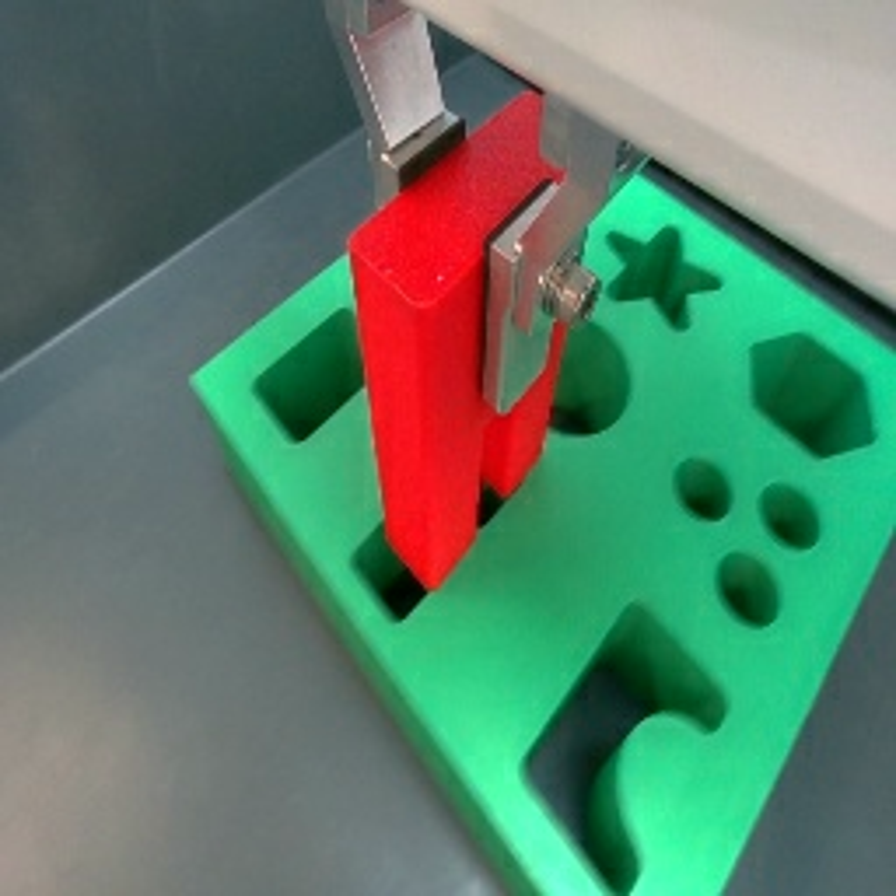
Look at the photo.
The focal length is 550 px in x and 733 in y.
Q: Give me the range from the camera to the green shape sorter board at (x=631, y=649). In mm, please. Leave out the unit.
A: 205
